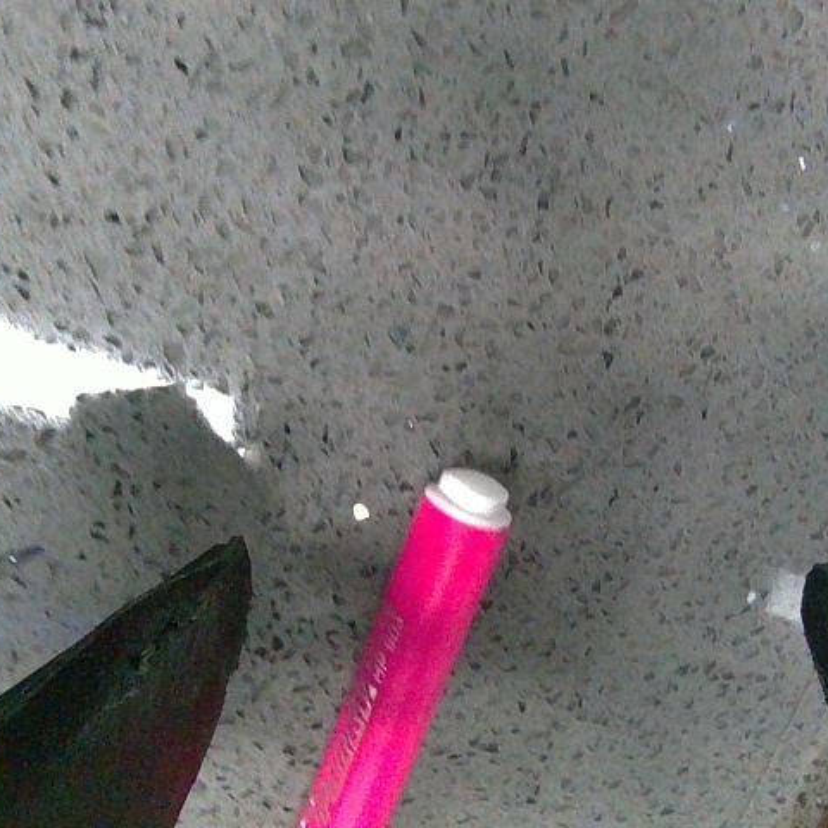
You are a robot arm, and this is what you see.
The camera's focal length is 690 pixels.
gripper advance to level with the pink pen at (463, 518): 0.9 centimeters
